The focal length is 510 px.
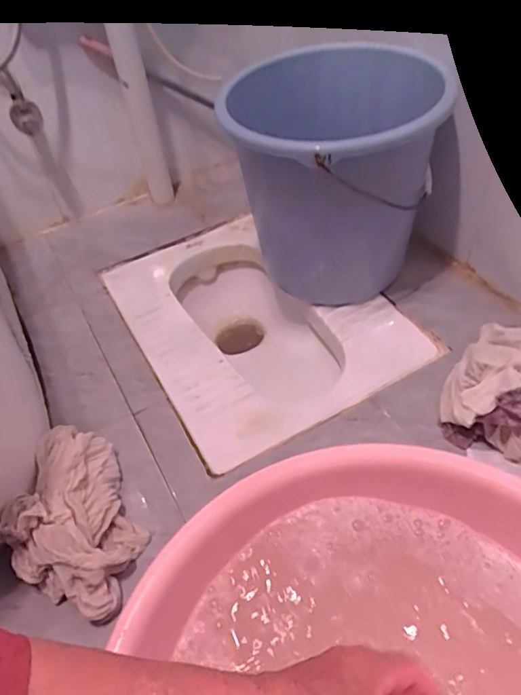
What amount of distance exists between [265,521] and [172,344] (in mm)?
435

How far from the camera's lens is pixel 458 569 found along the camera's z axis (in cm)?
47.9

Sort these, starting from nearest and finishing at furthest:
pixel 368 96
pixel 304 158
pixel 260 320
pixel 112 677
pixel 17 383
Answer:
pixel 112 677 → pixel 304 158 → pixel 17 383 → pixel 368 96 → pixel 260 320

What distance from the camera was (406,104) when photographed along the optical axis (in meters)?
0.933

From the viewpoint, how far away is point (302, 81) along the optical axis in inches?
31.56

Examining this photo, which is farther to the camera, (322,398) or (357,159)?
(322,398)

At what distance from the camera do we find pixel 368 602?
46.2 cm

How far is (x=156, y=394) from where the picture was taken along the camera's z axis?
2.628 feet

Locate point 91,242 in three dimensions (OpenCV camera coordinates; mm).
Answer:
(-368, -228, 1120)

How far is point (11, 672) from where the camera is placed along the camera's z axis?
26.2 cm

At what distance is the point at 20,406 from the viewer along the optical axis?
28.33 inches

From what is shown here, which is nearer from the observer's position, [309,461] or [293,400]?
[309,461]

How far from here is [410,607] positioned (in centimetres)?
46.1

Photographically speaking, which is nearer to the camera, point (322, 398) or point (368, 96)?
point (322, 398)

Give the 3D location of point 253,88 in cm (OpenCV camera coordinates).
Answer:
(-1.1, -38.4, 76.3)

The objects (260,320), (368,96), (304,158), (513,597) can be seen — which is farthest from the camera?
(260,320)

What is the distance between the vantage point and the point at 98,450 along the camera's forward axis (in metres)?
0.677

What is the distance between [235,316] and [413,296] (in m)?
0.391

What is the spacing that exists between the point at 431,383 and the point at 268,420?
0.785 ft

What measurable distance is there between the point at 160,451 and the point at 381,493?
0.326 meters

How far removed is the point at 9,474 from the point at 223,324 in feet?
1.942

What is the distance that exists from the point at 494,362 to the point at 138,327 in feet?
1.904

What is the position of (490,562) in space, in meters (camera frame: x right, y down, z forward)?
(0.215, 0.201, 0.480)
